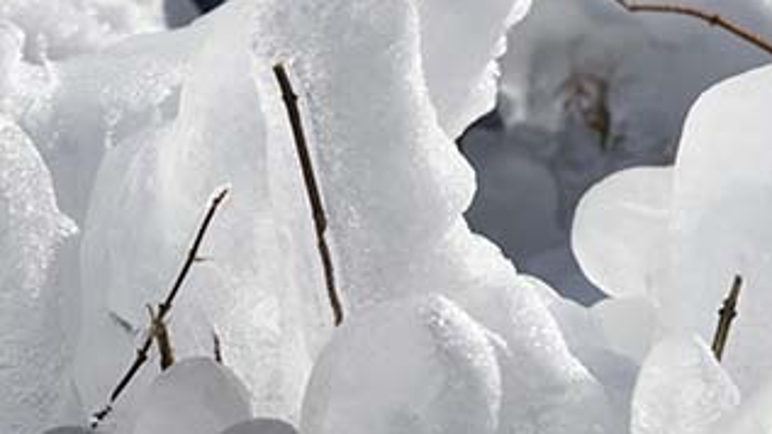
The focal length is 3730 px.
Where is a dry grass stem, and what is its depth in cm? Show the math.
Pixel: (310, 191)
Edges: (281, 62), (342, 323)
Span in the image = √((342 - 281)² + (323 - 62)²) = 268 px
Physical span ≈ 7.4 cm
Depth = focal length × physical span / span in the image = 3730 × 7.4 / 268 = 103.0 cm
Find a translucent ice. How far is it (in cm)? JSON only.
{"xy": [337, 54], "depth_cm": 102.4}
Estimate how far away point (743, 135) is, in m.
1.044
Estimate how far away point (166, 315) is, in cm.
107.7
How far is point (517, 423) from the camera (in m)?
0.998
